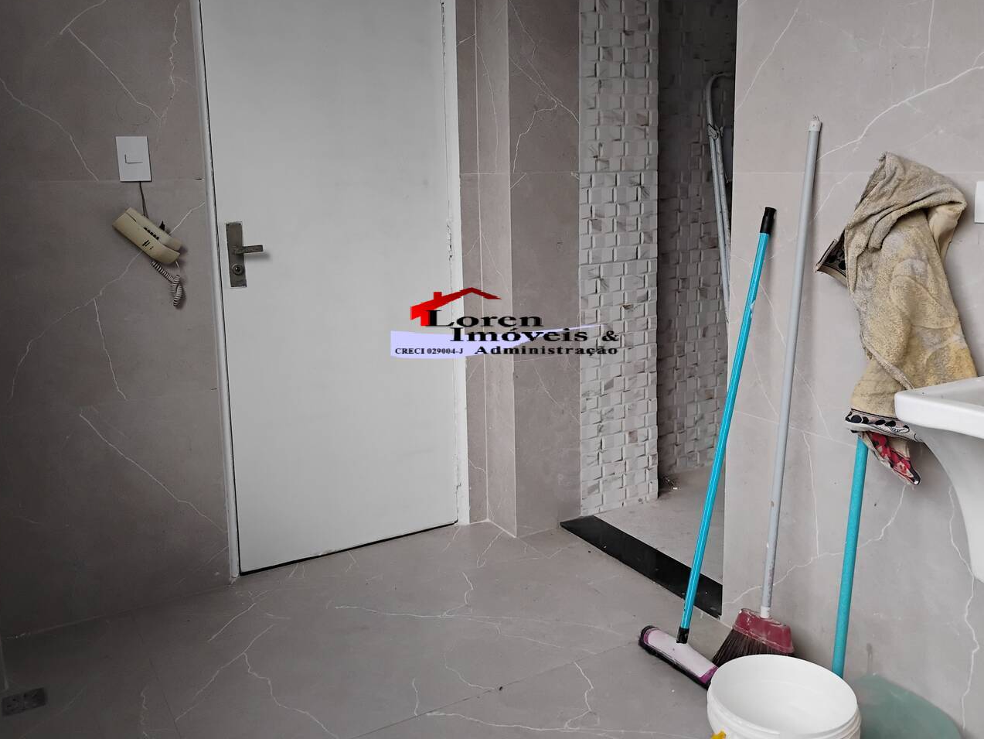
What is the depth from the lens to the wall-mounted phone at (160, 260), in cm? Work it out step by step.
Opposite edges: (120, 214), (185, 298)
Physical size across the line of sight ≈ 28.7 cm
Size in pixels = √((185 - 120)² + (298 - 214)²) = 106 px
Focal length ≈ 900 px
Distance = focal length · physical size / size in pixels = 900 · 28.7 / 106 = 243.7 cm
